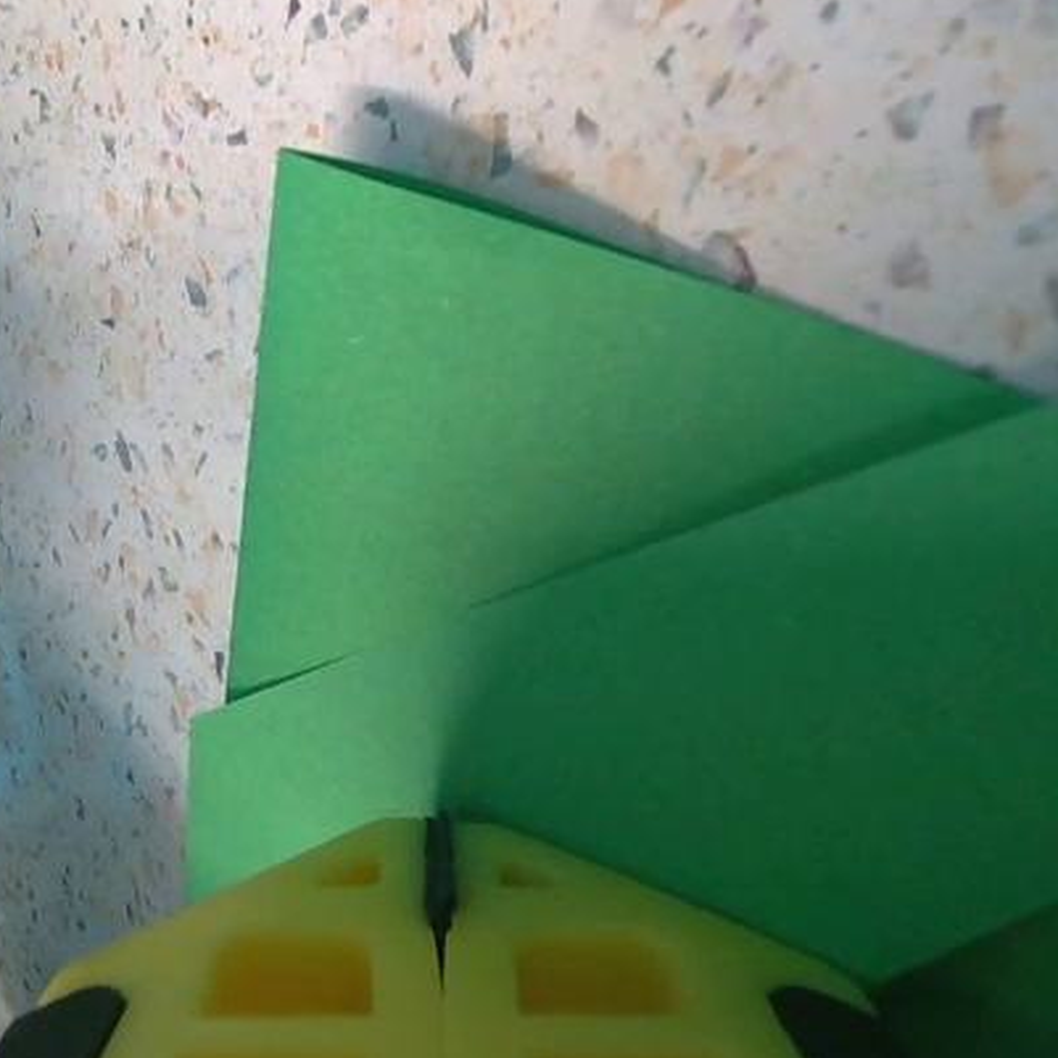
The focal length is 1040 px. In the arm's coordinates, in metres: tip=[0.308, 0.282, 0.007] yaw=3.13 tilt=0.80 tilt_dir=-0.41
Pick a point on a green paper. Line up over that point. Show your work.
Green paper: pixel (877, 713)
Where the gripper would land: (456, 871)
Offset right in the image ≈ 0.037 m
Offset up in the image ≈ 0.026 m
Image right, in the arm's axes = (cos(yaw), sin(yaw)) = (cos(3.13), sin(3.13)) = (-1.000, 0.012)
Image up, in the arm's axes = (-sin(yaw), cos(yaw)) = (-0.012, -1.000)
Move = offset right × image right + offset up × image up = 0.037 × (-1.000, 0.012) + 0.026 × (-0.012, -1.000) = (-0.037, -0.026) m
New position = tip + move = (0.308, 0.282) + (-0.037, -0.026) = (0.271, 0.256) m
Length of the move = √((-0.037)² + (-0.026)²) = 0.045 m
Lined up already (within 0.02 m)? 0.045 ≥ 0.02, so no
